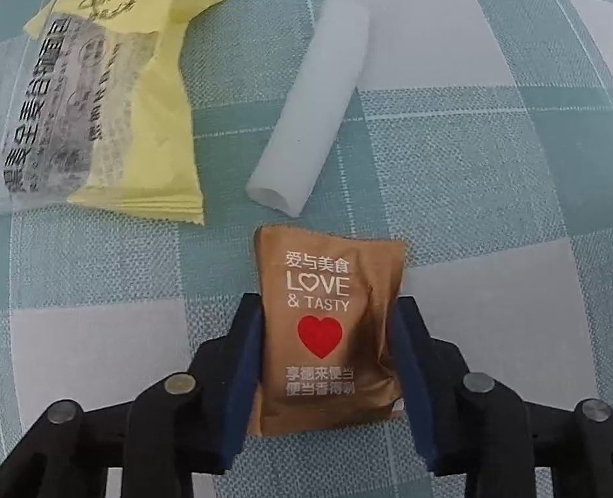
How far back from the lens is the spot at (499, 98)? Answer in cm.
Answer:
14.8 cm
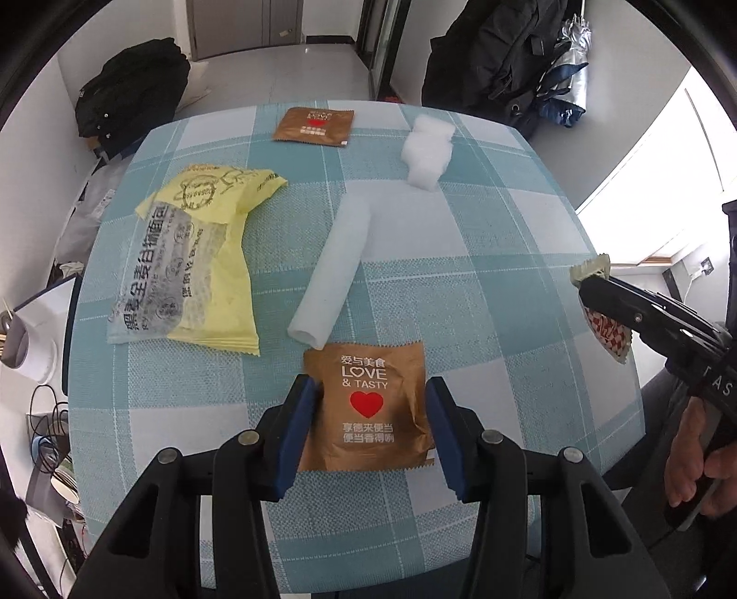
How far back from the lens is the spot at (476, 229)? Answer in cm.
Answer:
18.9 cm
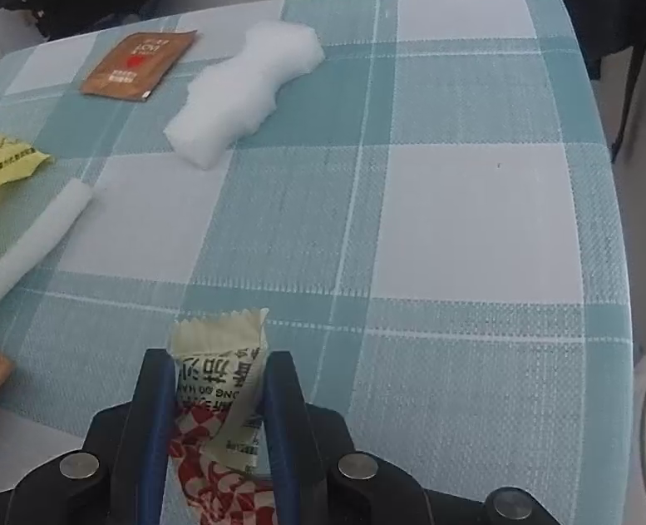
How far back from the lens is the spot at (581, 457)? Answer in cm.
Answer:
13.0 cm
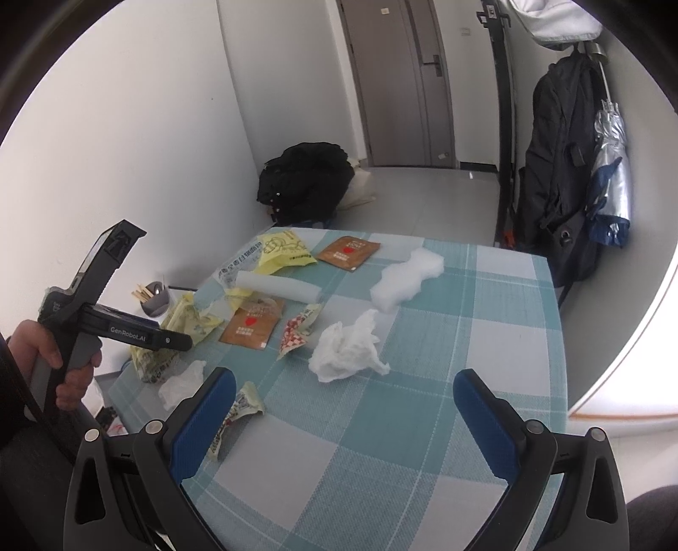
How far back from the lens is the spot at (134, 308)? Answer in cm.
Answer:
72.8 cm
